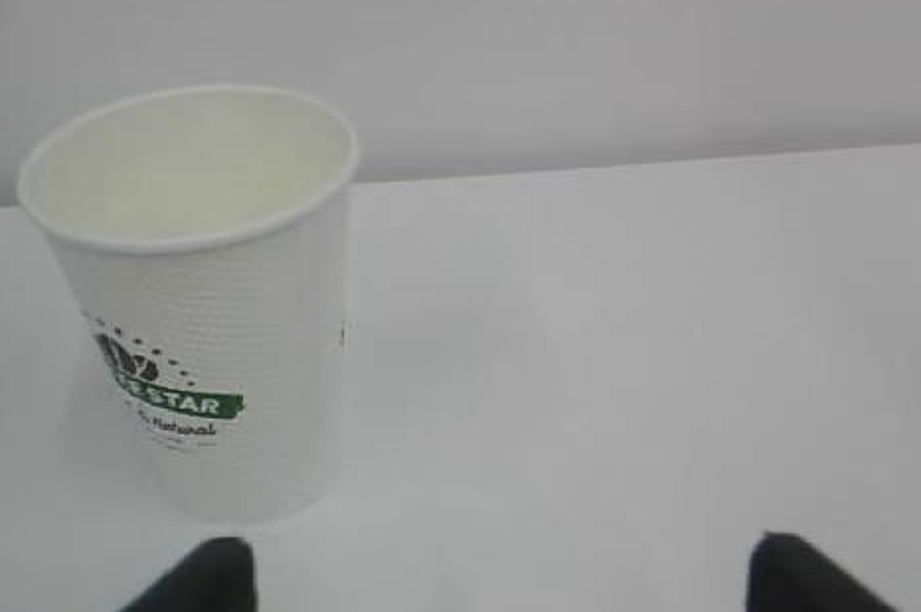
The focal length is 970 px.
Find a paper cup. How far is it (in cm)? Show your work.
Location: (188, 206)
Edges: (167, 482), (193, 90)
Size in pixels = sqrt((193 - 167)**2 + (482 - 90)**2) = 393 px
Physical size ~ 11.9 cm
Depth = focal length * physical size / size in pixels = 970 * 11.9 / 393 = 29.4 cm
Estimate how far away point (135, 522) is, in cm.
30.9
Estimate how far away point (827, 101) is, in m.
0.53
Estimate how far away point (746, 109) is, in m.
0.52
